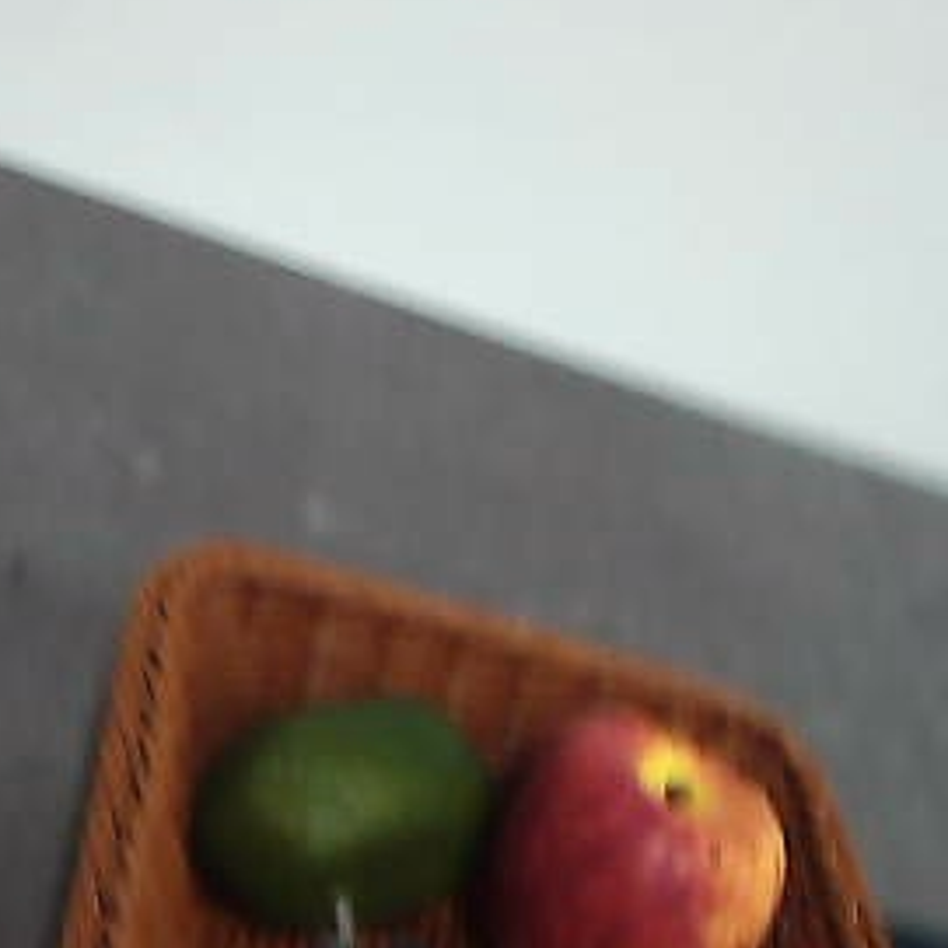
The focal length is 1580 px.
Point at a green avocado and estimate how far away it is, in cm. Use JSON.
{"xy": [348, 799], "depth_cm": 36.8}
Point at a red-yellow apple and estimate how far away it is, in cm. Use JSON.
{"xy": [634, 879], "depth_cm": 36.7}
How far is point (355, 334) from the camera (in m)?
0.692
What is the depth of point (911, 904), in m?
0.518
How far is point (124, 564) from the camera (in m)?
0.506
